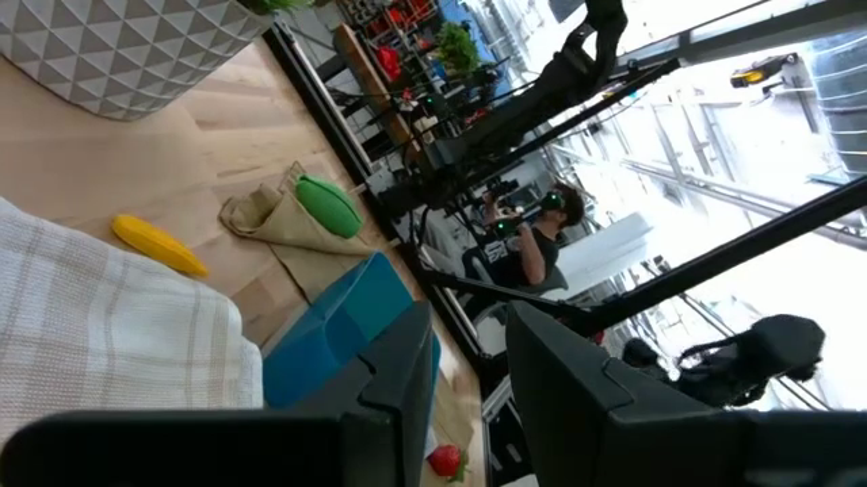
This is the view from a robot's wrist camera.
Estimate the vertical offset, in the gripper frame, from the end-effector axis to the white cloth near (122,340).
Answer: 5.3 centimetres down.
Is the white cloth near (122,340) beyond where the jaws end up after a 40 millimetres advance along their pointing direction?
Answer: Yes.
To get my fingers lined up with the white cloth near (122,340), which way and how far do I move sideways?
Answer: 15.5 centimetres left.
